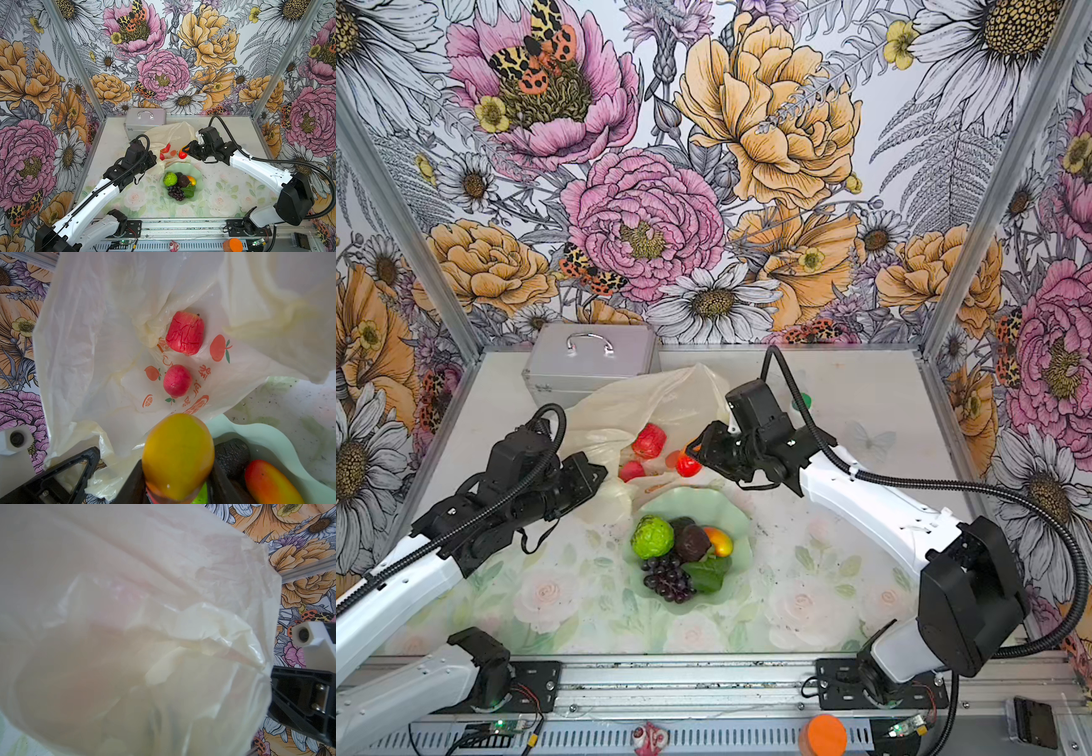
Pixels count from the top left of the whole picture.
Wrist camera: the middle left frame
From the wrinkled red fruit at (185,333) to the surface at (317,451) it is 23.4 centimetres.
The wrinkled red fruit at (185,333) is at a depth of 24.3 centimetres.
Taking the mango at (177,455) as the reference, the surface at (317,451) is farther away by 9.1 centimetres.
